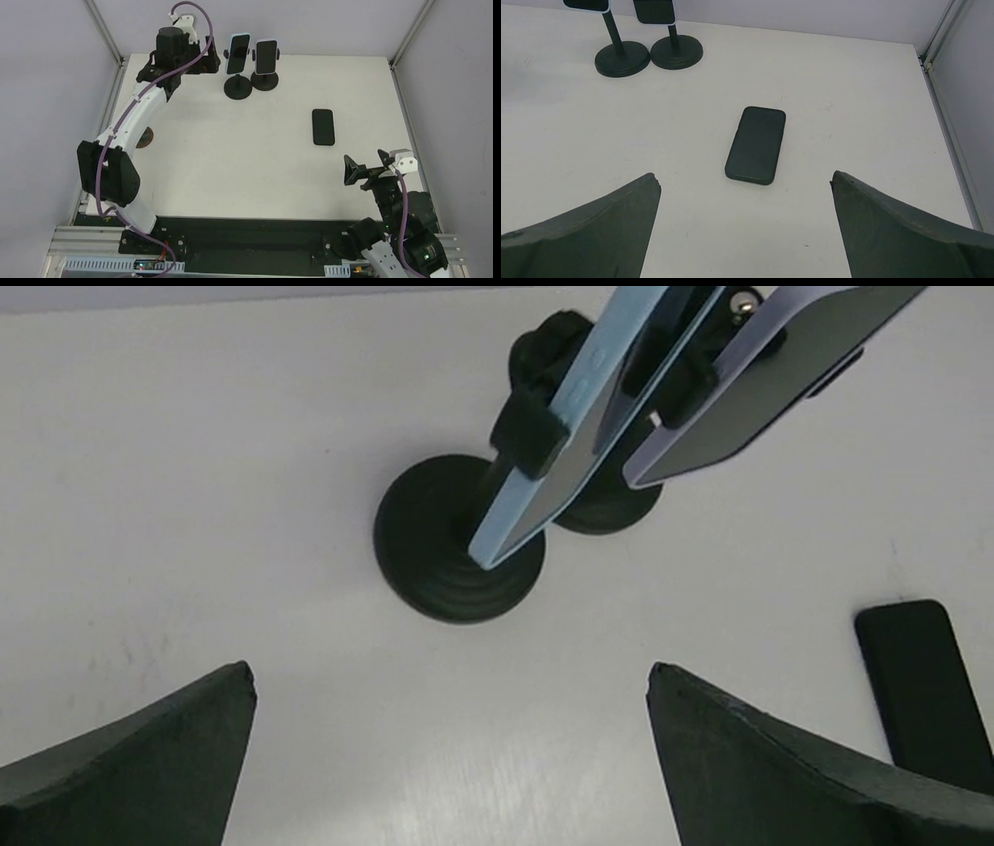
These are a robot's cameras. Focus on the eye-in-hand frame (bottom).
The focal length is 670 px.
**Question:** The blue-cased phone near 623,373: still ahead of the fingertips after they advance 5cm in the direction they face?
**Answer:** Yes.

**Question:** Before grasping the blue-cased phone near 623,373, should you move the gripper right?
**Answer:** Yes.

